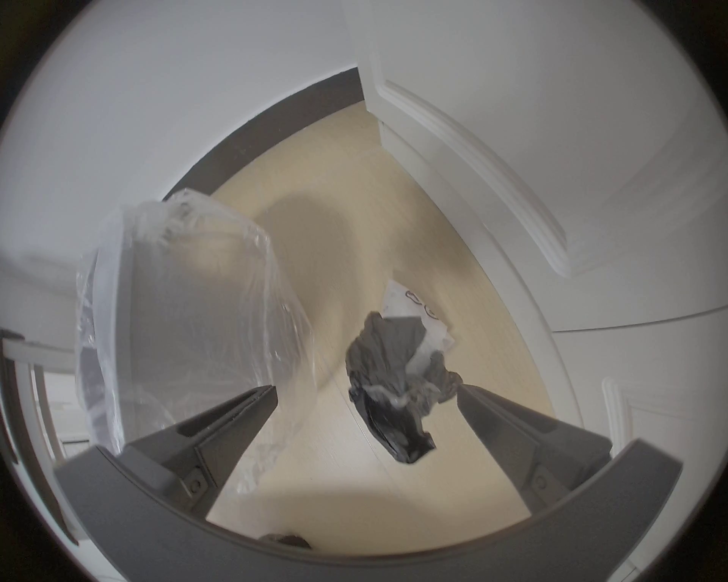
Q: Find out if pixel (516, 265) is farther than 0.077 m from the camera
True or false?
A: true
Q: From the camera, how far is pixel (490, 187)?
A: ~0.140 m
Q: Ranking pixel (225, 164) and pixel (364, 431) by distance from the camera, which comes out farther?
A: pixel (225, 164)
